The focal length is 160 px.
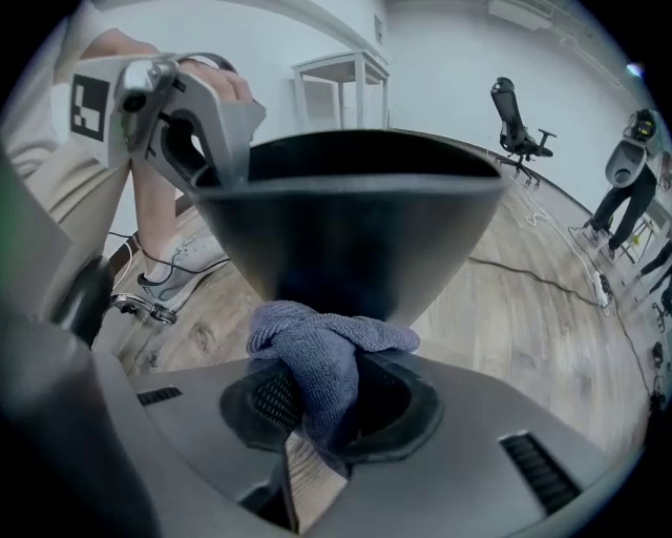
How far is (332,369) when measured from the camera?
71mm

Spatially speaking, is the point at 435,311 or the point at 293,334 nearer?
the point at 293,334

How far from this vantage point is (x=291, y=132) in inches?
43.87

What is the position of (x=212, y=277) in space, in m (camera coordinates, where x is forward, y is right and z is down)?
(0.357, -0.317, 0.031)

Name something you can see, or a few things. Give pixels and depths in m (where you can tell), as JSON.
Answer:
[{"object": "blue-grey cloth", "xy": [320, 352], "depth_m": 0.072}, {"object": "table", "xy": [336, 79]}, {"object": "office chair", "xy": [517, 127]}]

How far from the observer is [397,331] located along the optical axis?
0.091 meters

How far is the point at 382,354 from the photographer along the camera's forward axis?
0.260 feet

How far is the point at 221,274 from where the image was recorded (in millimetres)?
363

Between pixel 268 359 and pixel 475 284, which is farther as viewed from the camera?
pixel 475 284

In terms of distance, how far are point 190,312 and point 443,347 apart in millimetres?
526

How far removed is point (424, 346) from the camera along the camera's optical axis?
223 millimetres

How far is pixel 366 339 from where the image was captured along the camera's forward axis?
0.081 m

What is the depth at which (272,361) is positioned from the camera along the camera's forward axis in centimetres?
7.3

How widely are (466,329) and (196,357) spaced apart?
51.2 centimetres

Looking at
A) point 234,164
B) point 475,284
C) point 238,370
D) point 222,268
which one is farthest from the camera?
point 222,268

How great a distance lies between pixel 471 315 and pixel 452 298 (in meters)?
0.052

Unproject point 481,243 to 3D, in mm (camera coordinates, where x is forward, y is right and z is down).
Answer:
(370, 441, -69)

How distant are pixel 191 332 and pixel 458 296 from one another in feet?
1.864
